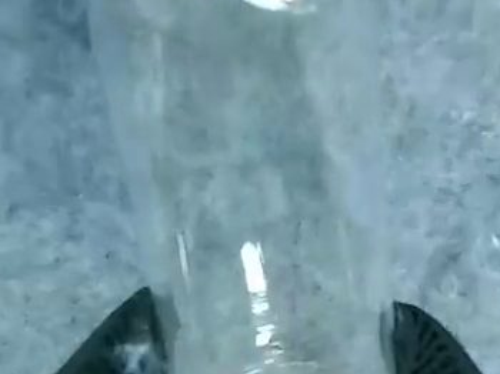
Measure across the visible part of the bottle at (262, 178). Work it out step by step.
Real size ≈ 4.9 cm
Opposite edges: (134, 206), (380, 153)
Size in the image = √((380 - 134)² + (206 - 153)²) = 252 px
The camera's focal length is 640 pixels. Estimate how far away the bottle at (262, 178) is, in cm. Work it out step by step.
Distance from the camera = focal length · real size / size in the image = 640 · 4.9 / 252 = 12.4 cm
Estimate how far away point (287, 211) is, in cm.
12.7
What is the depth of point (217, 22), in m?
0.114
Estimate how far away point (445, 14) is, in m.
0.115
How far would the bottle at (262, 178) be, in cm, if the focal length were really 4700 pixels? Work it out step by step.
Distance from the camera = focal length · real size / size in the image = 4700 · 4.9 / 252 = 91.4 cm
